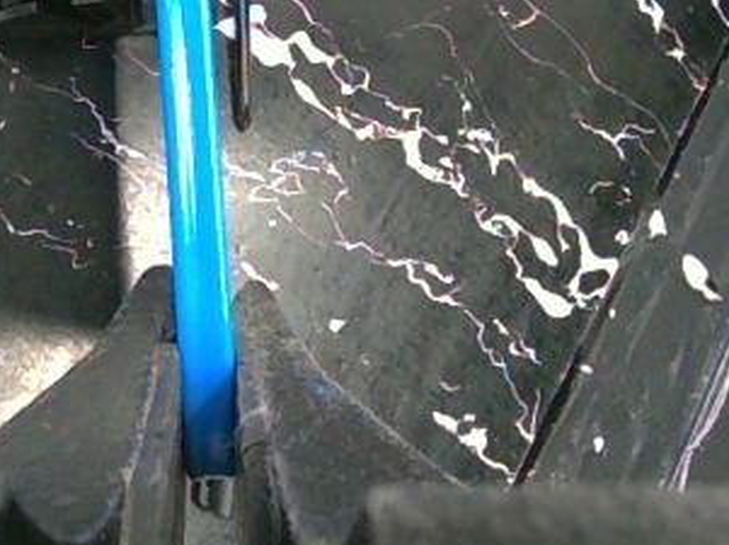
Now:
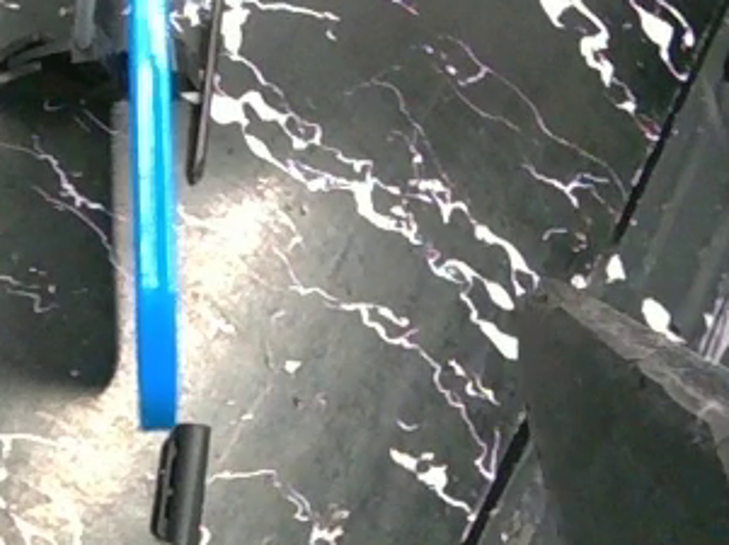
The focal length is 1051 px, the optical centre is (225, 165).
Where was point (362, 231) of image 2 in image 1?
[409, 183]
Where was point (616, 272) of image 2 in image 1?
[658, 227]
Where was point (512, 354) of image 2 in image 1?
[554, 312]
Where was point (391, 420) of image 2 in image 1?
[434, 381]
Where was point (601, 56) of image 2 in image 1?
[653, 0]
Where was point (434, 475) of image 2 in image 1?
[475, 437]
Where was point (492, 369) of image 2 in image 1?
[535, 328]
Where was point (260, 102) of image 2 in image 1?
[307, 44]
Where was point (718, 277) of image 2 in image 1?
out of view
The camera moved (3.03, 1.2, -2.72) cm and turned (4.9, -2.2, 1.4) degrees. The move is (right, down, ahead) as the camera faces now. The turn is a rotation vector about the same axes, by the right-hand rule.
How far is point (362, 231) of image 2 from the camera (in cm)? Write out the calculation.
Match in image 1: (409, 183)
Lens distortion: small
With the camera's turn undone = (409, 183) rotated by (-4.9, 2.2, -1.4) degrees = (453, 269)
Parallax in x = 453 - 362 = 91 px
Pixels from centre = 453 - 225 = 228 px
Depth = (focal length * move right - pixels from centre * move ahead) / parallax = (1051 * 3.03 - 228 * (-2.72)) / 91 = (3184.53 - (-620.16)) / 91 = 3804.69 / 91 = 41.8 cm
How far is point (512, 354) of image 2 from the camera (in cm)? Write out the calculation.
Match in image 1: (554, 312)
Lens distortion: small
With the camera's turn undone = (554, 312) rotated by (-4.9, 2.2, -1.4) degrees = (609, 399)
Parallax in x = 609 - 512 = 97 px
Pixels from centre = 609 - 225 = 384 px
Depth = (focal length * move right - pixels from centre * move ahead) / parallax = (1051 * 3.03 - 384 * (-2.72)) / 97 = (3184.53 - (-1044.48)) / 97 = 4229.01 / 97 = 43.6 cm
